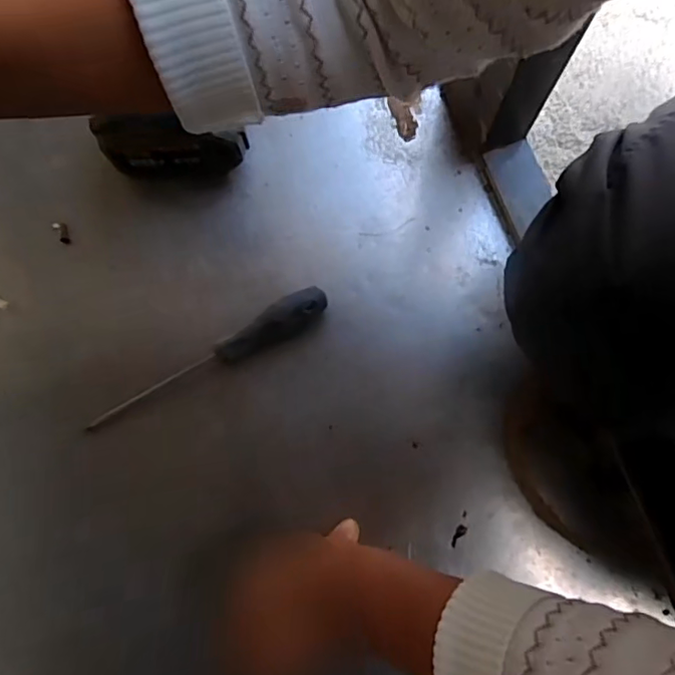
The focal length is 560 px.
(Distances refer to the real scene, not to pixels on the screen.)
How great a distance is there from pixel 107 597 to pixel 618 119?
2.419ft

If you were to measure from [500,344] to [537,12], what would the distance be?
0.30 m

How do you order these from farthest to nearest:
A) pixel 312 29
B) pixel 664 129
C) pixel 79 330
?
pixel 79 330 → pixel 664 129 → pixel 312 29

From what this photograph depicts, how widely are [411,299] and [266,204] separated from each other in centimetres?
15.8

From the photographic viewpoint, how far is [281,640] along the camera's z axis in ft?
1.25

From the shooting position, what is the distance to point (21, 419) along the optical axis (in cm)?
45.6

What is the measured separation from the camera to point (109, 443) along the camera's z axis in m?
0.45

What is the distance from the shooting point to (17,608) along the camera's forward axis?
0.40 metres

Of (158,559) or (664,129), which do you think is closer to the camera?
(664,129)

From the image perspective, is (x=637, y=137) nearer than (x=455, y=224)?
Yes

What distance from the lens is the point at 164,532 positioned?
17.06 inches

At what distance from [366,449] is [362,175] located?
0.803 feet

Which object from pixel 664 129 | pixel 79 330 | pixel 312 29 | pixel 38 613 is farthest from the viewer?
pixel 79 330

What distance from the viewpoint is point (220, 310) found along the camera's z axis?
480 millimetres

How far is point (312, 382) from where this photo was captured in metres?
0.47

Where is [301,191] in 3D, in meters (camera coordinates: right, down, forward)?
(-0.033, -0.134, 0.506)

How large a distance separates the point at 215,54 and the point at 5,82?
8.7 centimetres

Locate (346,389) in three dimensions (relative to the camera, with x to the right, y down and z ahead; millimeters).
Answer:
(8, 43, 470)

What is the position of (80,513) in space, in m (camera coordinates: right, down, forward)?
(-0.195, 0.133, 0.433)

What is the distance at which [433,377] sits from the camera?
0.47 meters

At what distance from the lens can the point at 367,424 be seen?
0.46 m

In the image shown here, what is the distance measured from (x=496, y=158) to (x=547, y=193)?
0.177 feet
